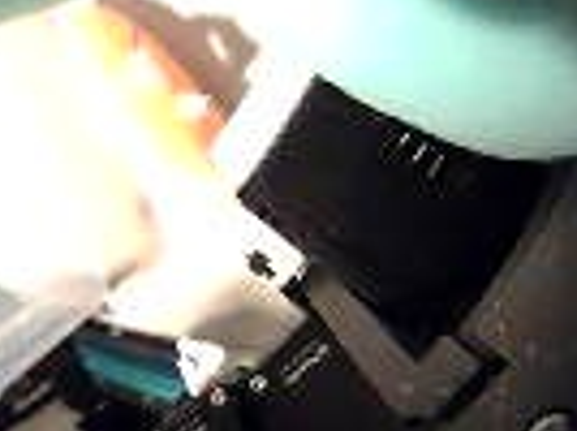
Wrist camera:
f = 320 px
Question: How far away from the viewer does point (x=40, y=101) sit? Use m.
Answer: 0.22 m

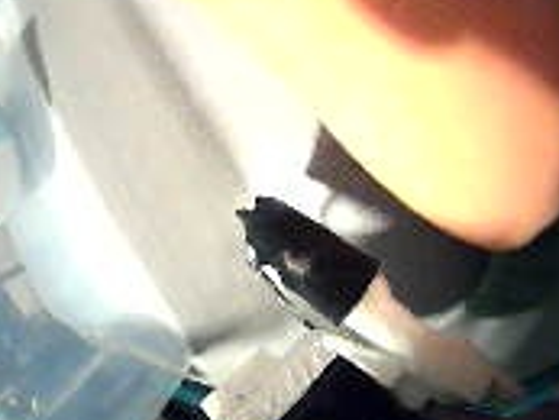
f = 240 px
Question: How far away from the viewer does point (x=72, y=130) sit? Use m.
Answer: 0.11 m

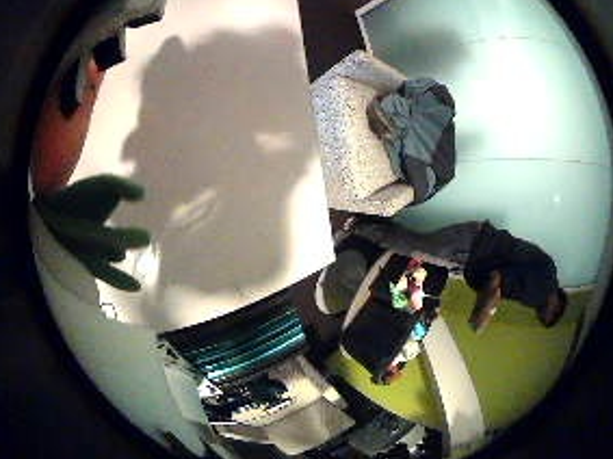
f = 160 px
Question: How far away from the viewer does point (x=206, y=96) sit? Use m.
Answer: 0.13 m

